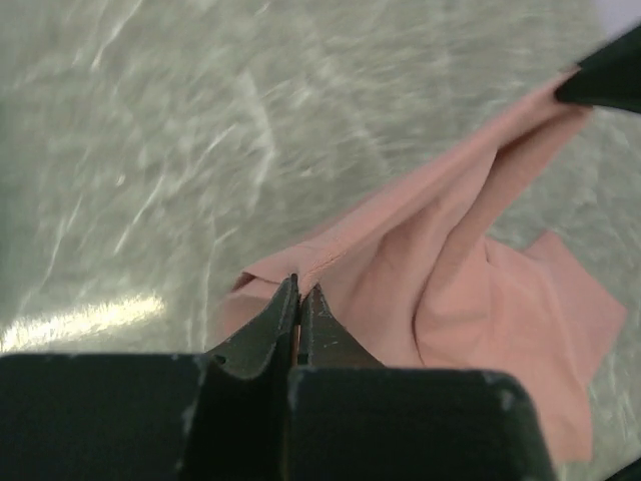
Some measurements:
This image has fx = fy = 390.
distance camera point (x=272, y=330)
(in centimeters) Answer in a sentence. Measured from the camera, point (x=272, y=330) is 9.5 centimeters away.
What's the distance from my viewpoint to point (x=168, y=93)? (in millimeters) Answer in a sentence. The distance between the lens and point (x=168, y=93) is 384 millimeters.
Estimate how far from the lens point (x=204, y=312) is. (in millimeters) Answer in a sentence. In this image, the depth of point (x=204, y=312) is roughly 348 millimeters.
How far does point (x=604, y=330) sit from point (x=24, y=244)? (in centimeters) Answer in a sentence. The estimated distance from point (x=604, y=330) to point (x=24, y=244) is 64.3 centimeters.
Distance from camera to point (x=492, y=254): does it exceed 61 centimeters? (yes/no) No.
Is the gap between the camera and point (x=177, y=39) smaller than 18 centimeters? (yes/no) No.
